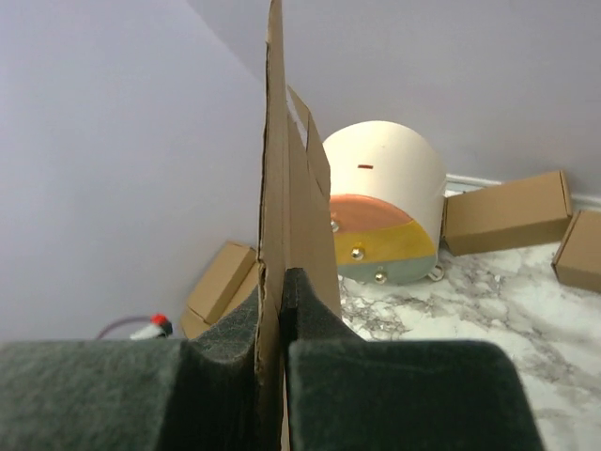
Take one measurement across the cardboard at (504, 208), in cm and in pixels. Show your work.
True span ≈ 10.4 cm
Edge pixels: (499, 185), (513, 247)
Span in pixels = √((513 - 499)² + (247 - 185)²) = 64 px
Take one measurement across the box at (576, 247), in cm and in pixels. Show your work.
True span ≈ 9.8 cm
Edge pixels: (576, 214), (576, 287)
Span in pixels = 287 - 214 = 73 px
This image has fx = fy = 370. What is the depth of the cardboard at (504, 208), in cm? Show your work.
Depth = focal length · true span / span in pixels = 370 · 10.4 / 64 = 60.1 cm
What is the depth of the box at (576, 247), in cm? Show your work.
Depth = focal length · true span / span in pixels = 370 · 9.8 / 73 = 49.7 cm
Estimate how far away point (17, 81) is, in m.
0.685
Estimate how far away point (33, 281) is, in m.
0.783
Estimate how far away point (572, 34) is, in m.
0.394
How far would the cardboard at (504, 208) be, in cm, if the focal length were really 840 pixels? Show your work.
Depth = focal length · true span / span in pixels = 840 · 10.4 / 64 = 136.5 cm
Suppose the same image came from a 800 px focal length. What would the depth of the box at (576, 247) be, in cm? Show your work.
Depth = focal length · true span / span in pixels = 800 · 9.8 / 73 = 107.4 cm
